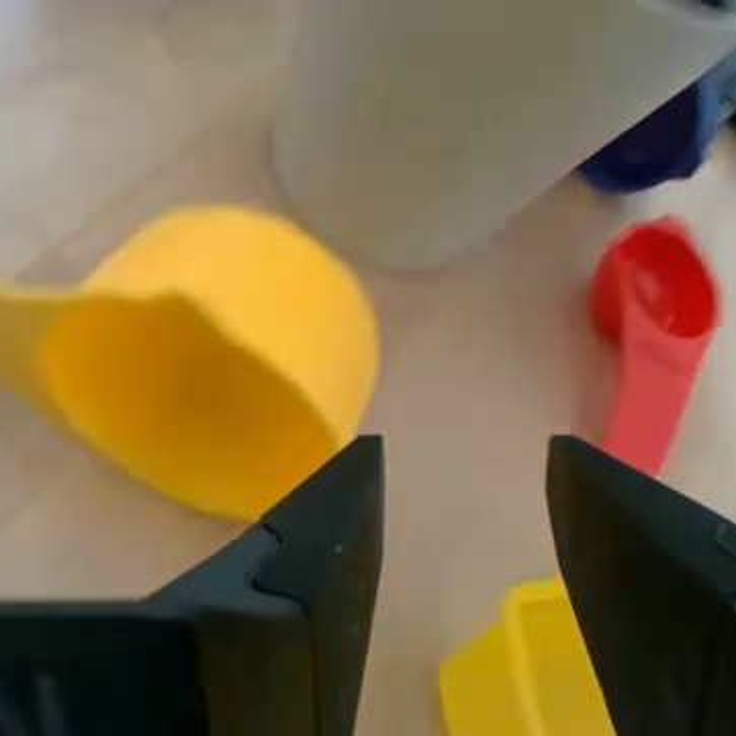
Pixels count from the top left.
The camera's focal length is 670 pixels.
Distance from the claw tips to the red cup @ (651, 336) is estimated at 19.6 cm.
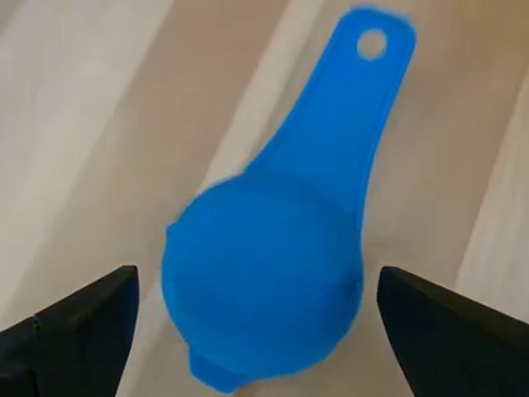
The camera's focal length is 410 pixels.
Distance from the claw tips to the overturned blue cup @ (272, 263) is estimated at 0.7 cm.
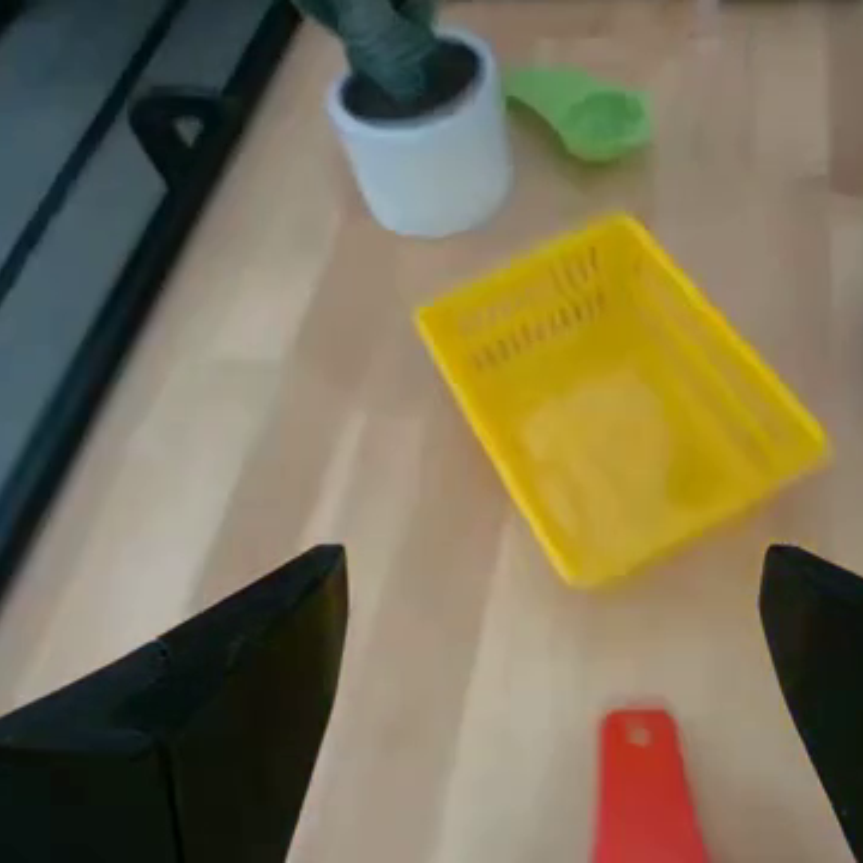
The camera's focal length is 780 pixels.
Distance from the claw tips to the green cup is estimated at 42.1 cm.
